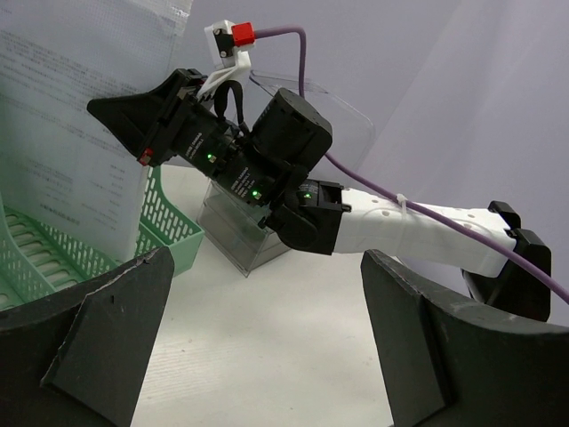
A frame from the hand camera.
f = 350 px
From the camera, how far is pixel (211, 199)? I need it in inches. 27.0
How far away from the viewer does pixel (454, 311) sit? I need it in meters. 0.078
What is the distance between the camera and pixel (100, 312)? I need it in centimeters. 9.3
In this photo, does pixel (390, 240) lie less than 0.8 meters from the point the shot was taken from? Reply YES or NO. YES
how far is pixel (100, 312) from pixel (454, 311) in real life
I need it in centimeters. 8.9
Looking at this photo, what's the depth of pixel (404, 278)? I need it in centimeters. 10.4
